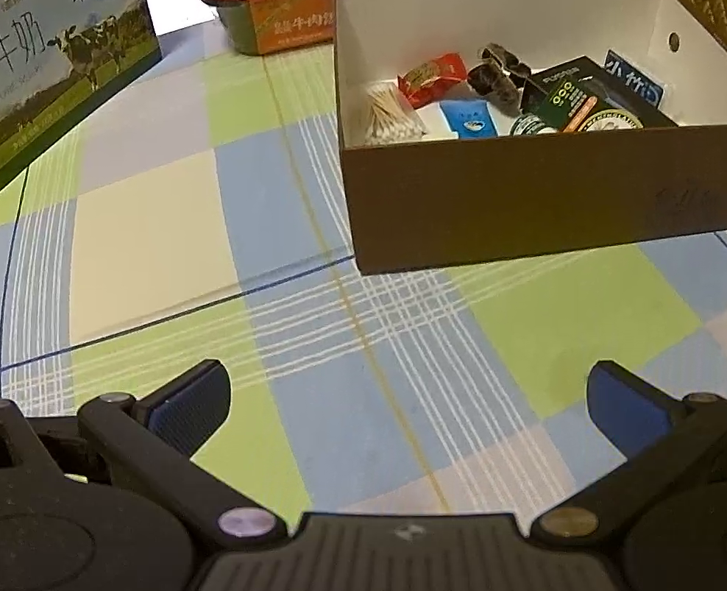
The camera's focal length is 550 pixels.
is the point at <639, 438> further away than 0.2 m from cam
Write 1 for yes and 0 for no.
0
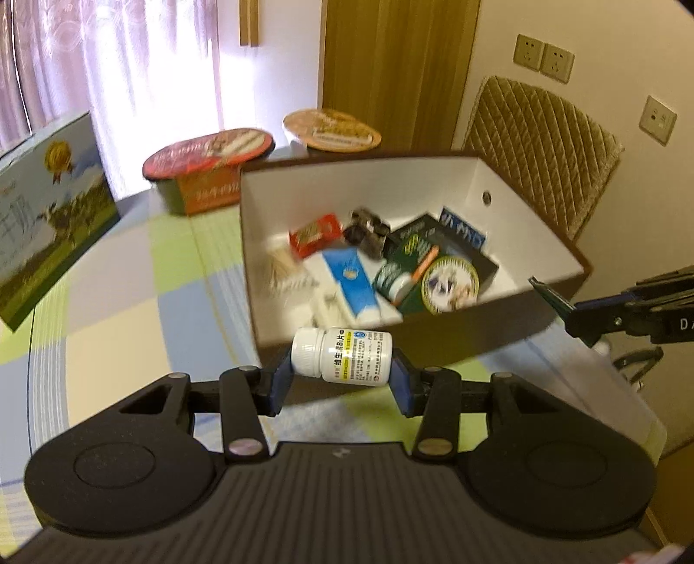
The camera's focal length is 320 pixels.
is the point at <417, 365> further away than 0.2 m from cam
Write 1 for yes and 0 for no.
1
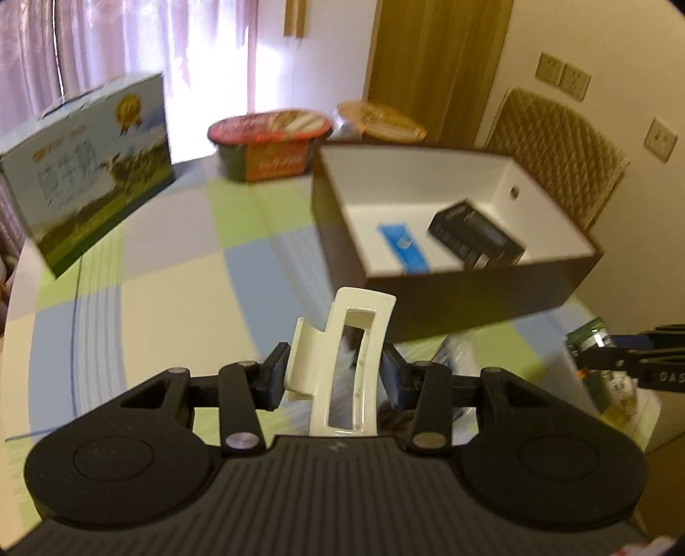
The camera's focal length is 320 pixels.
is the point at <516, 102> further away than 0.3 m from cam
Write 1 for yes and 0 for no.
1
